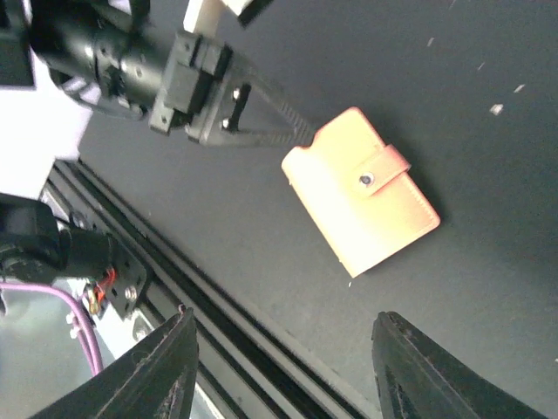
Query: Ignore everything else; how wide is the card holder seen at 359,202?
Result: Roughly 0.080 meters.
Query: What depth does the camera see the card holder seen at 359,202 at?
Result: About 0.242 meters.
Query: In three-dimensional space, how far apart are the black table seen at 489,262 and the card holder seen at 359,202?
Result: The distance is about 0.091 meters.
